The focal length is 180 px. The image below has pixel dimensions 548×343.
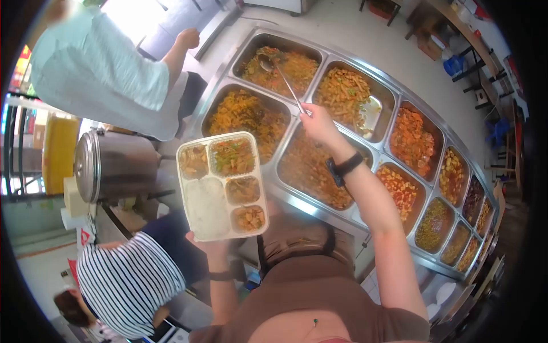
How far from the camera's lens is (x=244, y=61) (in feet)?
2.116

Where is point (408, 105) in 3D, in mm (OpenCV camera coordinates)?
(617, -244, 545)

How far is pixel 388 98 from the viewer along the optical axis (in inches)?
21.83

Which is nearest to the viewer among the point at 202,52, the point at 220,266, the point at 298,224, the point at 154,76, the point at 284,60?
the point at 154,76

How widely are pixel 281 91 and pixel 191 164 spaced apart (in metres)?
0.417

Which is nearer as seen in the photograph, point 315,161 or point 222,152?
point 222,152

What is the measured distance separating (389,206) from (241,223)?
31.8 centimetres

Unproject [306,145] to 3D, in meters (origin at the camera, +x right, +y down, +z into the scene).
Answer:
(0.141, -0.058, 0.616)

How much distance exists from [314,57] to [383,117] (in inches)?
14.95

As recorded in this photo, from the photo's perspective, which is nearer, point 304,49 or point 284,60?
point 304,49

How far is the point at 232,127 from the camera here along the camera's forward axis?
1.922 feet

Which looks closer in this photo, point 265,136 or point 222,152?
point 222,152

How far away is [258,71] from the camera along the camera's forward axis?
0.682 m

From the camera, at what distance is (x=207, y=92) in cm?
61.9

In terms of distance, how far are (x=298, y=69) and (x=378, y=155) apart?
435 mm

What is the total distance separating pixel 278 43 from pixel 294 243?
2.489 feet

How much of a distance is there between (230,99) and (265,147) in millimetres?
226

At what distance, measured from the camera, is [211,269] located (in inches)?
15.35

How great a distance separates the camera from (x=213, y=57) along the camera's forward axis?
63.43 inches

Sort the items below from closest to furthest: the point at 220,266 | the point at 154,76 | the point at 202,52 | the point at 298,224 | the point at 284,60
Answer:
the point at 154,76, the point at 220,266, the point at 298,224, the point at 284,60, the point at 202,52

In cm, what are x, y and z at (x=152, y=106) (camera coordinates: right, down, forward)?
(-26.8, -13.2, 33.6)

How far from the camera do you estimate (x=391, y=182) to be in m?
0.578

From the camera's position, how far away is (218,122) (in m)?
0.632
